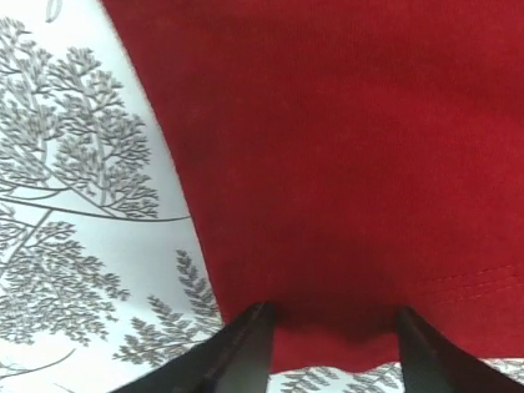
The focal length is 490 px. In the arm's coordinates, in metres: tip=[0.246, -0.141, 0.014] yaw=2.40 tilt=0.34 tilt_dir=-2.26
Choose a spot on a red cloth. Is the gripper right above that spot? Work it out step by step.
Red cloth: at (490, 144)
Going straight down, the gripper lands at: (331, 317)
Offset right in the picture ≈ 0.039 m
Offset up in the picture ≈ 0.056 m
Picture right, in the arm's axes = (cos(yaw), sin(yaw)) = (cos(2.40), sin(2.40)) = (-0.737, 0.675)
Picture up, in the arm's axes = (-sin(yaw), cos(yaw)) = (-0.675, -0.737)
Move = offset right × picture right + offset up × picture up = 0.039 × (-0.737, 0.675) + 0.056 × (-0.675, -0.737) = (-0.067, -0.015) m
Target = tip + move = (0.246, -0.141) + (-0.067, -0.015) = (0.179, -0.156) m
Length of the move = √((-0.067)² + (-0.015)²) = 0.069 m
Lined up (within 0.02 m)? 0.069 ≥ 0.02, so no
